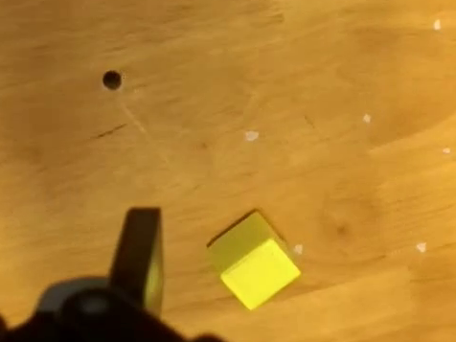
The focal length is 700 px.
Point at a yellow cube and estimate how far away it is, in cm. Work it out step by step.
Position in the image: (251, 260)
Opposite edges: (229, 229), (276, 292)
Span in the image = √((276 - 229)² + (292 - 229)²) = 79 px
Actual span ≈ 4.1 cm
Depth = focal length × actual span / span in the image = 700 × 4.1 / 79 = 36.3 cm
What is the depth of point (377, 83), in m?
0.363
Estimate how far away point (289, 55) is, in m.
0.352
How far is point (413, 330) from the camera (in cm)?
41.3
